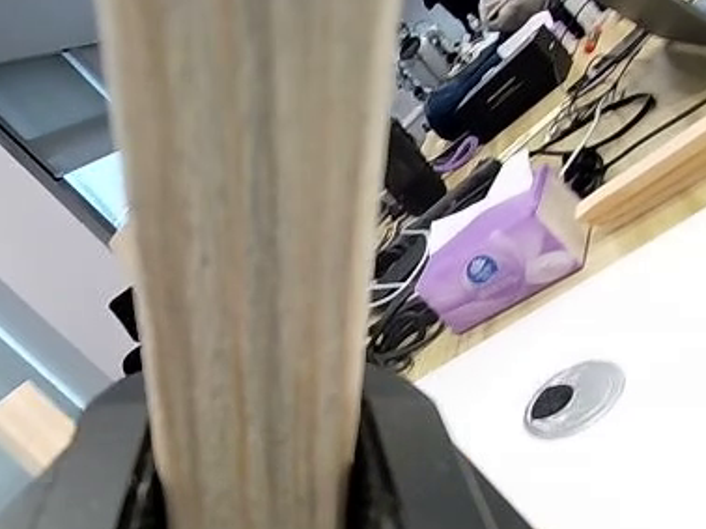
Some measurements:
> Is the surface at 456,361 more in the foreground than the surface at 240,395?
no
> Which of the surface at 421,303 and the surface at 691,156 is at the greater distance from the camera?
the surface at 421,303
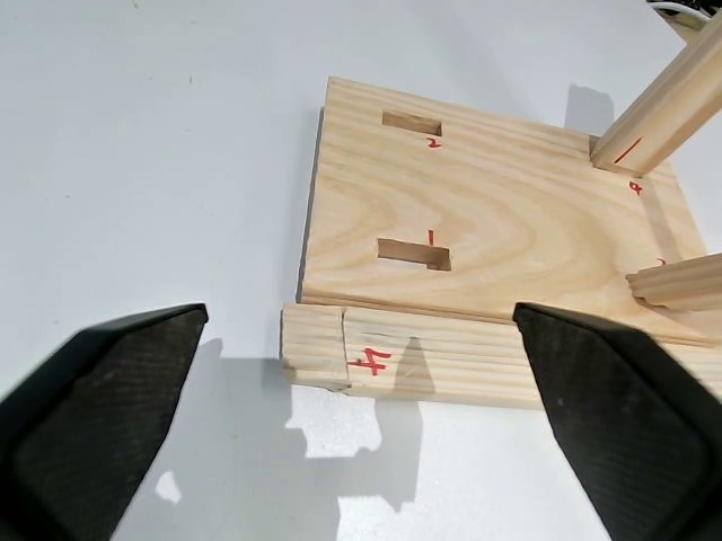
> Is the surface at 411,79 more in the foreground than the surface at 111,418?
no
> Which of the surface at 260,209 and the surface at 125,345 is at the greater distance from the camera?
the surface at 260,209
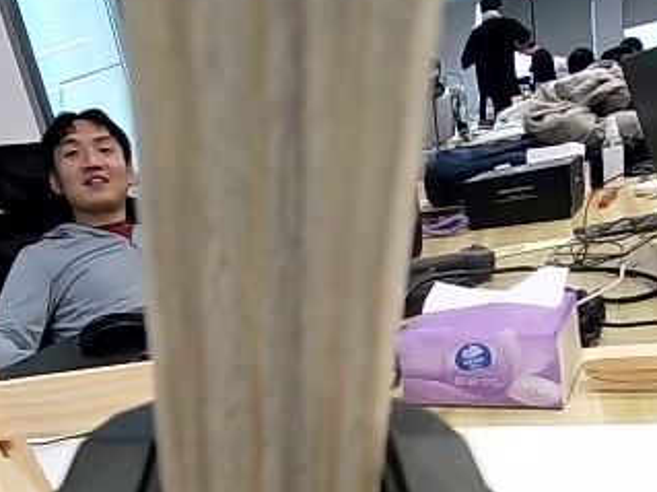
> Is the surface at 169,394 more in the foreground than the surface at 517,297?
yes
